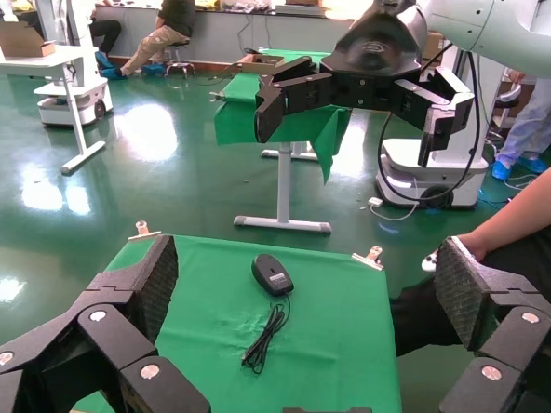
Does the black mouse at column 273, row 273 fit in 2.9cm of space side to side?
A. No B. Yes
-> A
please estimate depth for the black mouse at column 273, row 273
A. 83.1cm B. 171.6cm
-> A
